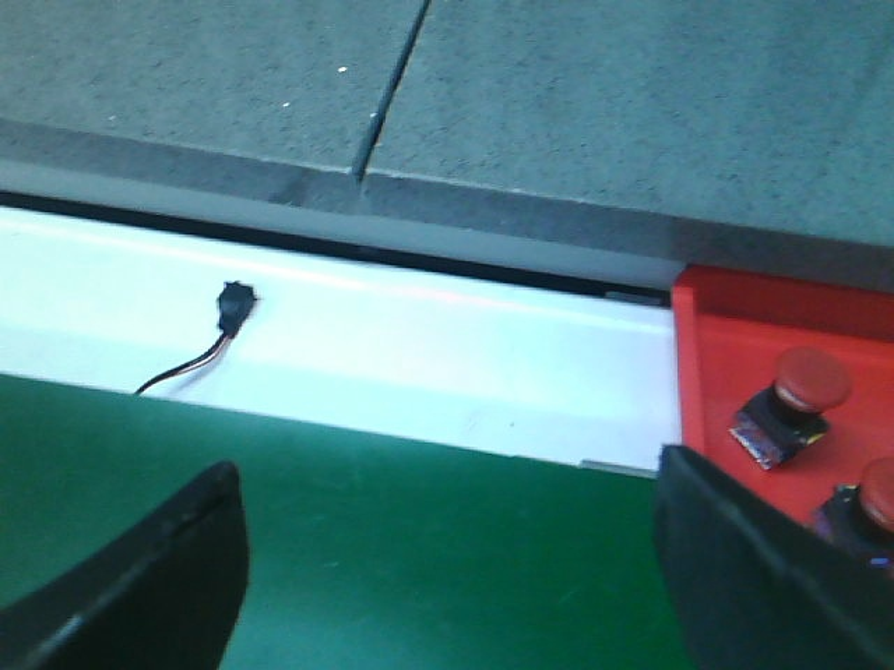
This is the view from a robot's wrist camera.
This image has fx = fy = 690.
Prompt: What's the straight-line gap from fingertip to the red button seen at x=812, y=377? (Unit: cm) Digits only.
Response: 31.6

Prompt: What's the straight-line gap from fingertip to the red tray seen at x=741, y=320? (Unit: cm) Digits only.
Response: 41.8

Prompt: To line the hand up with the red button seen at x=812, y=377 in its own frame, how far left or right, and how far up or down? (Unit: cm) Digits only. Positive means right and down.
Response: (19.1, 8.7)

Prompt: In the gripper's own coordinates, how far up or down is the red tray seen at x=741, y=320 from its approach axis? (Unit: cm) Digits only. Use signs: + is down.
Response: 9.8

